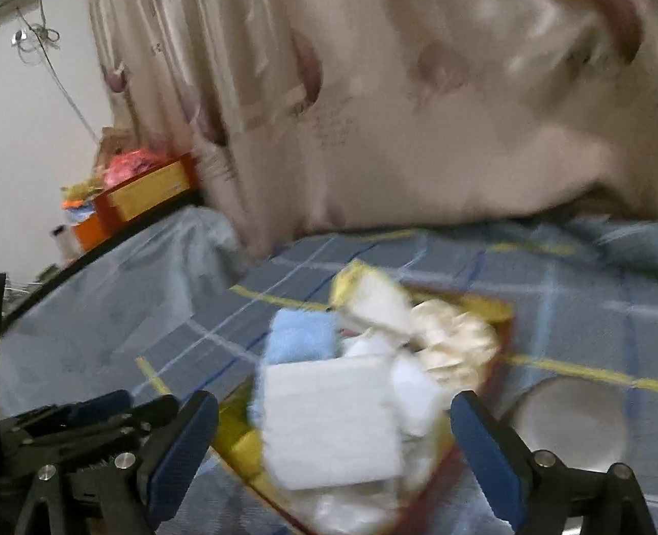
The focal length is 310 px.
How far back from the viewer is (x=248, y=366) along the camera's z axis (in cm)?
35.3

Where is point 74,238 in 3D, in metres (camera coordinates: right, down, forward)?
(-0.999, -0.154, 0.933)

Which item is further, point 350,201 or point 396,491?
point 350,201

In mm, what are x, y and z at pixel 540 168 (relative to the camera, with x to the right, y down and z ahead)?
(289, -149, 350)

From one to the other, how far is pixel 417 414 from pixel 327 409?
0.067 metres

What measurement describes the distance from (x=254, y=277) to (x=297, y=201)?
227mm

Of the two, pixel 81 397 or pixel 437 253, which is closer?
pixel 437 253

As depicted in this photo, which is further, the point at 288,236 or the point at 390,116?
the point at 288,236

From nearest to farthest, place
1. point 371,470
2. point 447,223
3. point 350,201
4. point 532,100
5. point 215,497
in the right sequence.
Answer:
1. point 371,470
2. point 215,497
3. point 532,100
4. point 447,223
5. point 350,201

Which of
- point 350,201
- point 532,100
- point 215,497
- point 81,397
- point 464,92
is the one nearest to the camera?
point 215,497

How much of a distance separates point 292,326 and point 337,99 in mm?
377

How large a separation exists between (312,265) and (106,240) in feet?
2.110

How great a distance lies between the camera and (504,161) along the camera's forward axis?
1.253 ft

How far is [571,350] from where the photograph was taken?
0.222 m

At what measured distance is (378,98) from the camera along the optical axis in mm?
424

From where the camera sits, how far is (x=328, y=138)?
0.512 metres

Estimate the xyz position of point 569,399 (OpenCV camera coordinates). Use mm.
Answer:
(156, 79, 145)

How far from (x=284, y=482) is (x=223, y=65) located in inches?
28.08

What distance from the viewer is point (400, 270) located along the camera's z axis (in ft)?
1.480

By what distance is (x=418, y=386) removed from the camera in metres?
0.195

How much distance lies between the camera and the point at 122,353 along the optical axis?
76.5cm

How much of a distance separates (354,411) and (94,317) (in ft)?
2.909

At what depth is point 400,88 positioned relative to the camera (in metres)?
0.409
